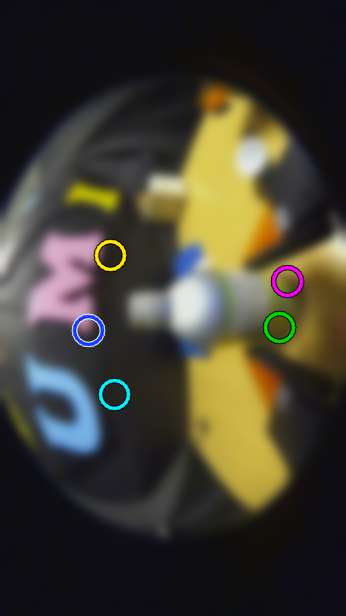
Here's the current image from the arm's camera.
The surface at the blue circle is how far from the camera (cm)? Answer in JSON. {"answer_cm": 36.6}
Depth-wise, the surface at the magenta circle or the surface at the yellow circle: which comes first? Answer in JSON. {"answer": "surface at the magenta circle"}
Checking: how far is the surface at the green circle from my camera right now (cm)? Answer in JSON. {"answer_cm": 11.1}
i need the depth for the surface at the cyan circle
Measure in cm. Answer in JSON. {"answer_cm": 35.9}
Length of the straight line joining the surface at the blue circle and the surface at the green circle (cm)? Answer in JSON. {"answer_cm": 46.7}
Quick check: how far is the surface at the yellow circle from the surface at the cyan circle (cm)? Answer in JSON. {"answer_cm": 43.3}
